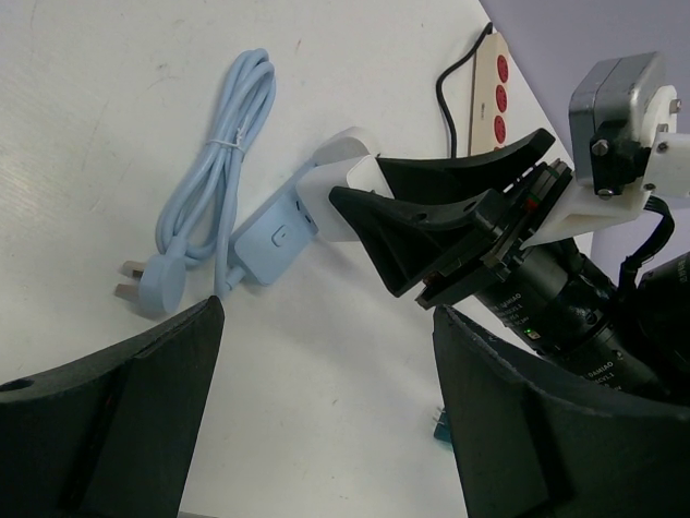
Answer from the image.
At what distance from the camera does the point at (285, 166) appear? Use metres. No need to be exact. Number only. 0.37
Estimate the camera's range to the point at (508, 336). Use metres. No need to be exact. Number only. 0.61
The point at (112, 44) — depth? Use metres. No need to be exact. Number only. 0.28
How far back from the lens is the point at (170, 372)? Use metres. No need to be exact. Number only. 0.11
